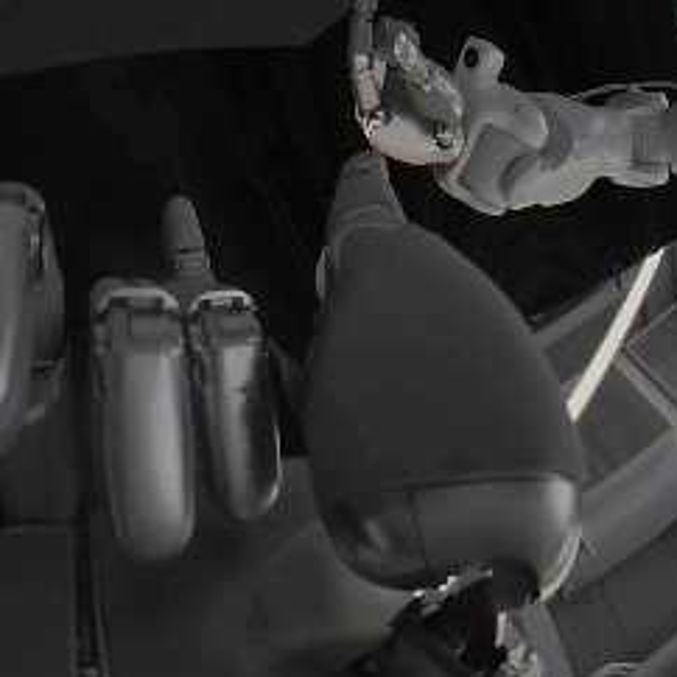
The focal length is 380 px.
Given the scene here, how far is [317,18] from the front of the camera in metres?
0.617

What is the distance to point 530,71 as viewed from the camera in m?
1.158

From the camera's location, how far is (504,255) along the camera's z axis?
4.899ft

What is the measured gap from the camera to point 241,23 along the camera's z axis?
44.8 cm

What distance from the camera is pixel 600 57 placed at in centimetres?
108.2

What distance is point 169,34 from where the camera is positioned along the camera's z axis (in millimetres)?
344

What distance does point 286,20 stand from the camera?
1.789 feet
